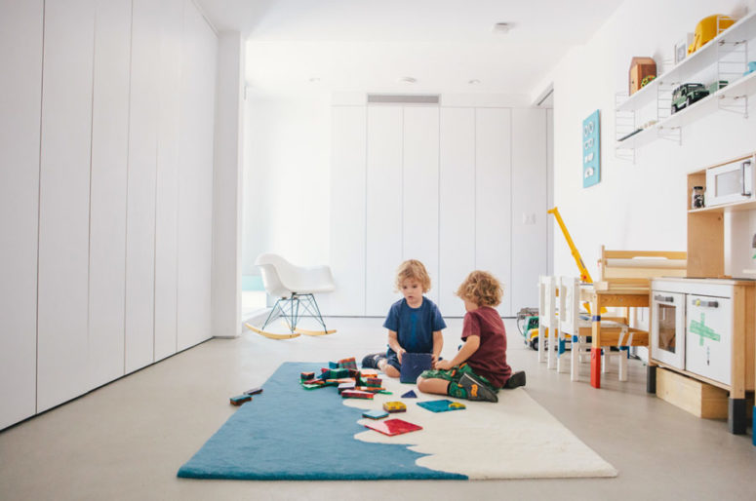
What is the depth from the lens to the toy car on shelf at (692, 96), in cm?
285.4
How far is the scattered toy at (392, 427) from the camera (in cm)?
195.1
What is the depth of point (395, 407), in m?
2.181
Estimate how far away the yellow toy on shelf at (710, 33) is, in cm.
268.9
